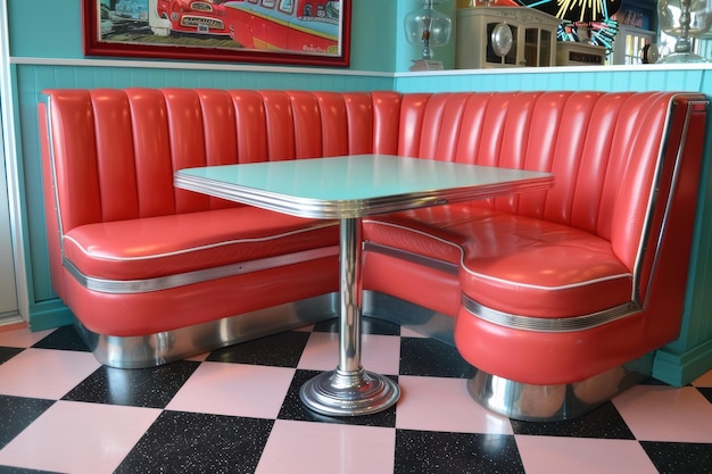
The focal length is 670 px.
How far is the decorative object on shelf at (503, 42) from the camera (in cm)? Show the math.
Edge pixels: (500, 22), (503, 57)
True size ≈ 24.8 cm
Apparent size = sqrt((503 - 500)^2 + (57 - 22)^2) = 35 px
Distance from the camera = focal length * true size / apparent size = 670 * 24.8 / 35 = 474.7 cm
